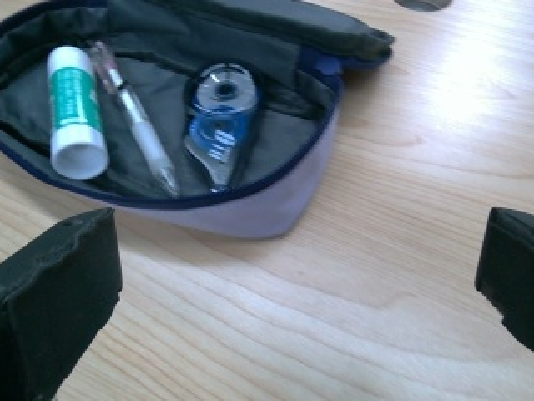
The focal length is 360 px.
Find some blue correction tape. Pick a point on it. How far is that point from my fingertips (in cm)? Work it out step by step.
Where the fingertips would meet: at (296, 221), depth ≈ 11.2 cm
Blue correction tape: at (222, 122), depth ≈ 19.6 cm
Ahead = object depth - fingertip depth = 19.6 - 11.2 = 8.4 cm
Right of the fingertips ≈ -3.3 cm
Down from the fingertips ≈ -4.8 cm
Total distance = √(ahead² + right² + down²) = √(8.4² + (-3.3)² + (-4.8)²) = 10.2 cm
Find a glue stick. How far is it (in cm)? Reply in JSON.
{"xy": [75, 111], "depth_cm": 18.7}
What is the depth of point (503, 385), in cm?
14.4
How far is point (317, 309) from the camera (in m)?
0.162
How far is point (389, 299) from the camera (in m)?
0.164
